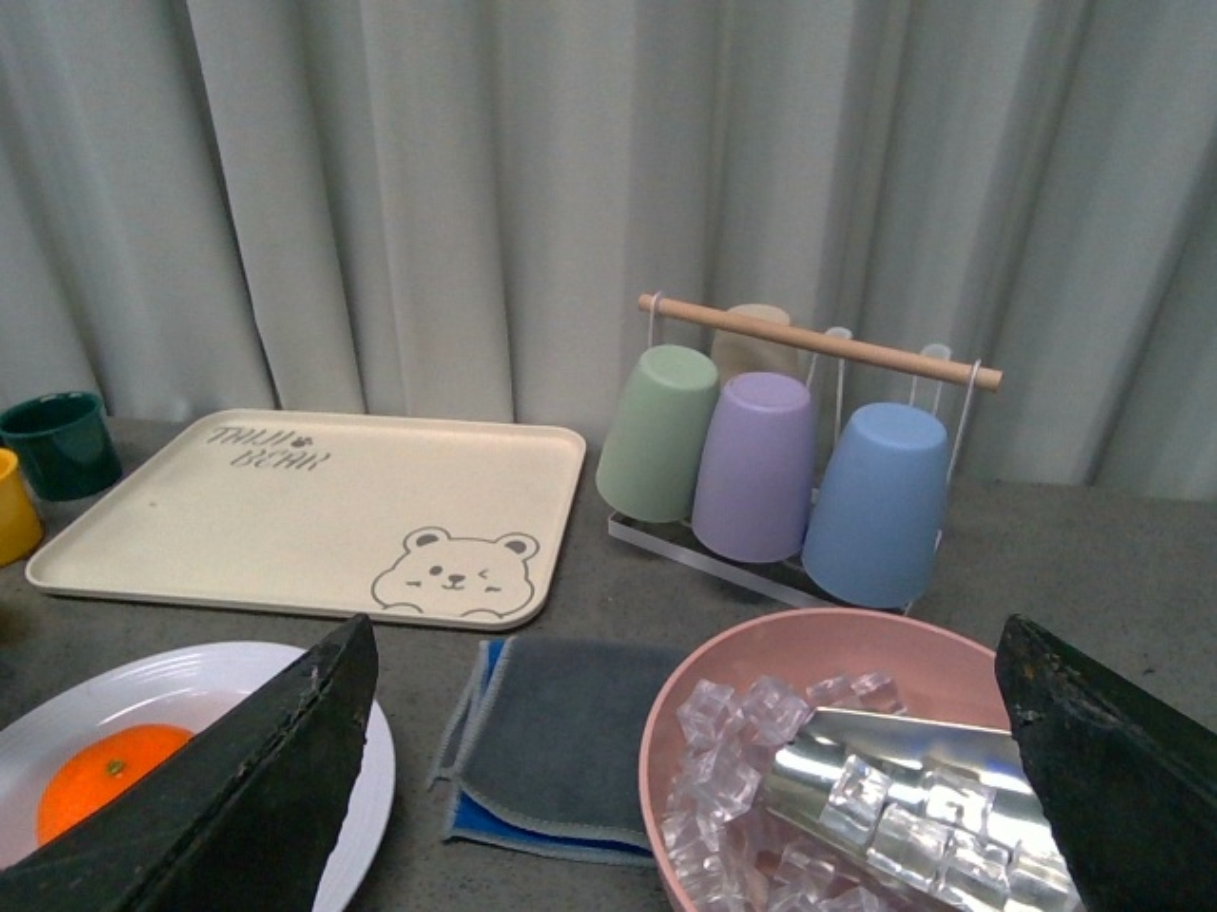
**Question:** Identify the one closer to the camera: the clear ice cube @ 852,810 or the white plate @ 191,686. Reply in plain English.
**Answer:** Between the clear ice cube @ 852,810 and the white plate @ 191,686, the one that comes first in depth is the clear ice cube.

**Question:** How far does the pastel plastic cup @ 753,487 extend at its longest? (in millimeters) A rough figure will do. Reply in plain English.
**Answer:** From one end to the other, the pastel plastic cup @ 753,487 is roughly 121 millimetres.

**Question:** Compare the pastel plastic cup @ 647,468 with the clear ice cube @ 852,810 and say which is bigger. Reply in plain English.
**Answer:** Comparing the pastel plastic cup @ 647,468 and the clear ice cube @ 852,810, the one that measures more along its longest axis is the pastel plastic cup.

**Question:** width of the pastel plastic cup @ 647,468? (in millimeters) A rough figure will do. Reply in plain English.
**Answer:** The breadth of the pastel plastic cup @ 647,468 is about 65 millimetres.

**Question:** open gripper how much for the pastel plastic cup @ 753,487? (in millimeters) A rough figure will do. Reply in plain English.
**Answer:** A grasp on the pastel plastic cup @ 753,487 requires a jaw opening of about 68 millimetres.

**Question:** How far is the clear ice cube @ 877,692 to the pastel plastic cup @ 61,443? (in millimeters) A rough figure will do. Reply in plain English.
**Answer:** A string stretched from the clear ice cube @ 877,692 to the pastel plastic cup @ 61,443 would measure 653 millimetres.

